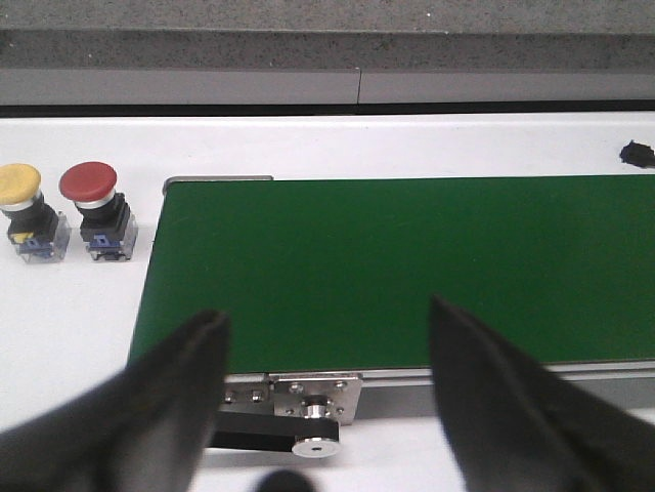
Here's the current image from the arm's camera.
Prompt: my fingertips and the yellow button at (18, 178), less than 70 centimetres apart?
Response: Yep.

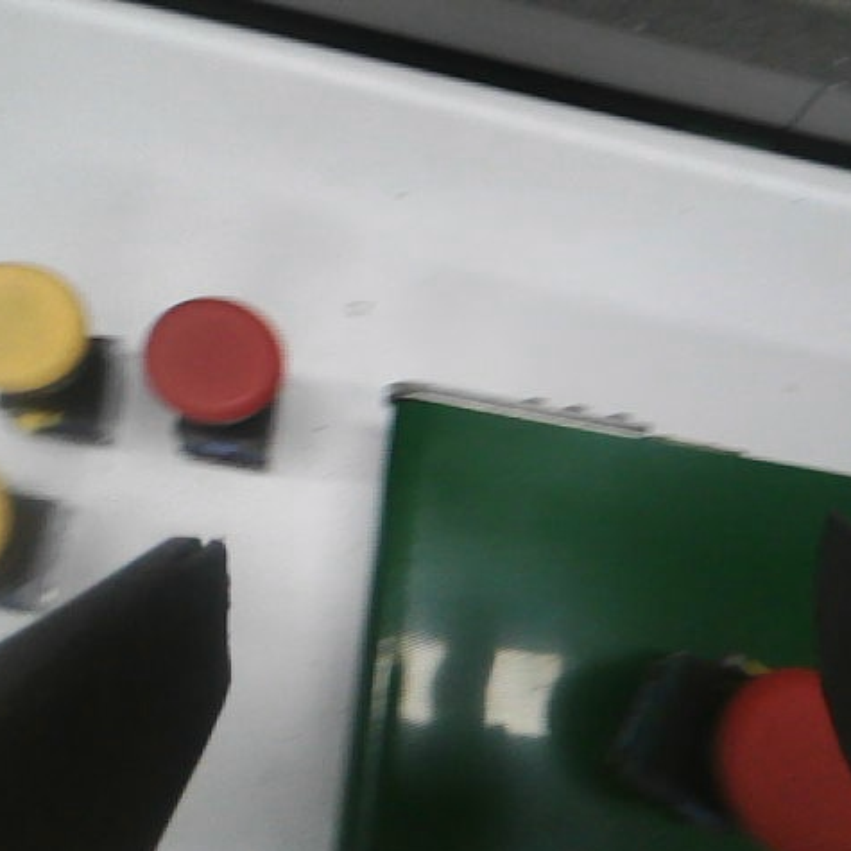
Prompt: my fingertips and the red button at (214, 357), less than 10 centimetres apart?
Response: Nope.

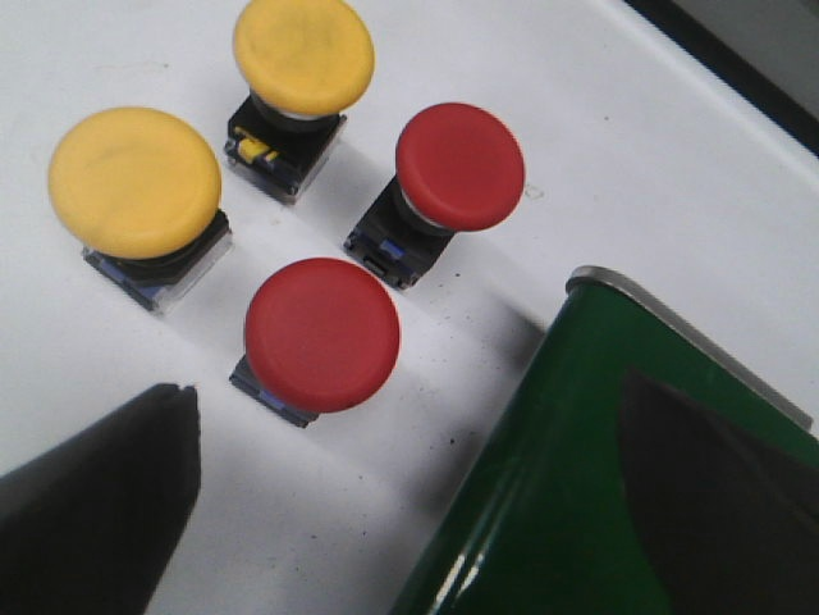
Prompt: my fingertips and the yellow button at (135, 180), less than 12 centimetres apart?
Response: Yep.

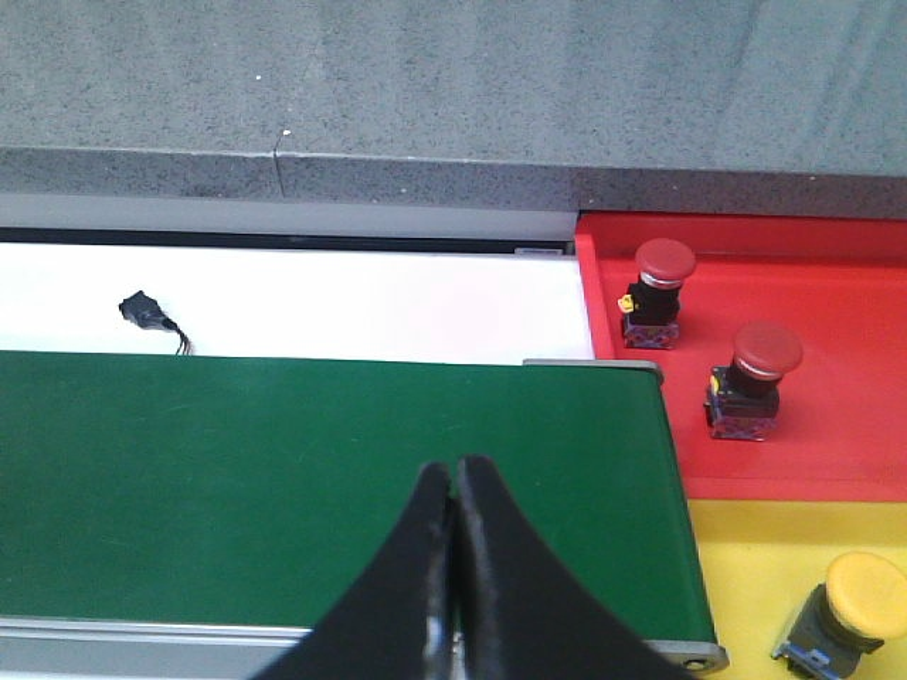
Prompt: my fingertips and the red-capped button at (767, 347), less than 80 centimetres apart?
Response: Yep.

